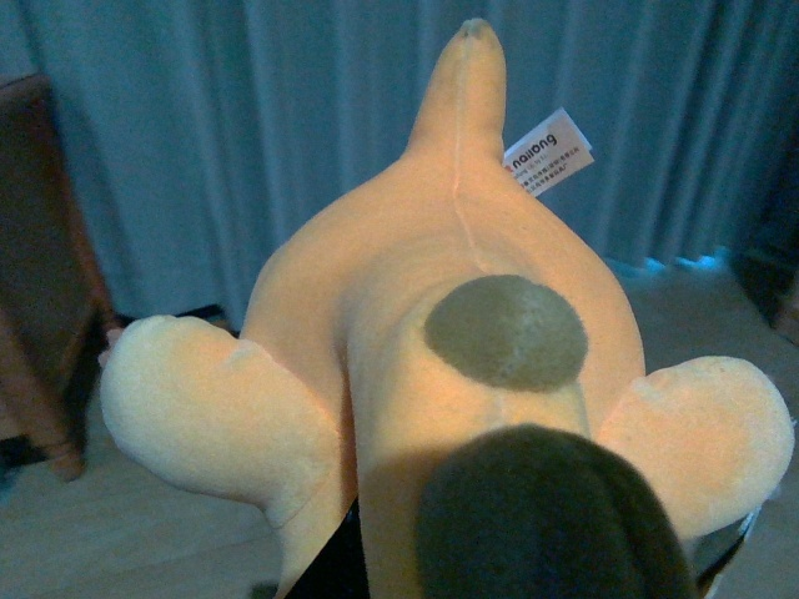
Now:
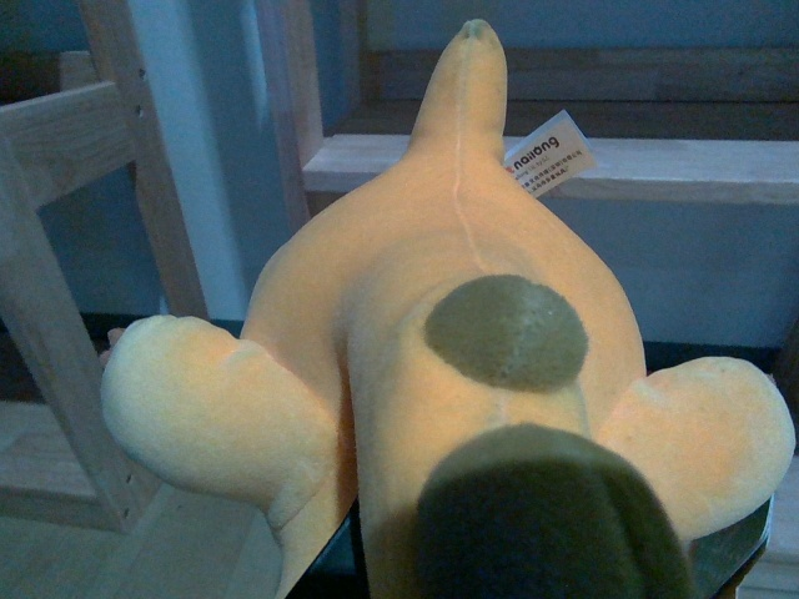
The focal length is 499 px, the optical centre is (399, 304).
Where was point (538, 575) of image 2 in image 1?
on the gripper
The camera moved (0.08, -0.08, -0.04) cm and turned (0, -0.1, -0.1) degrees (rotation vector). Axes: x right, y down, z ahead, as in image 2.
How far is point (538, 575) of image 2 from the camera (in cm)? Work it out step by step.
Same point in image 1: it moves with the camera, so can't triangulate
Depth by eye ≈ 4.5 cm
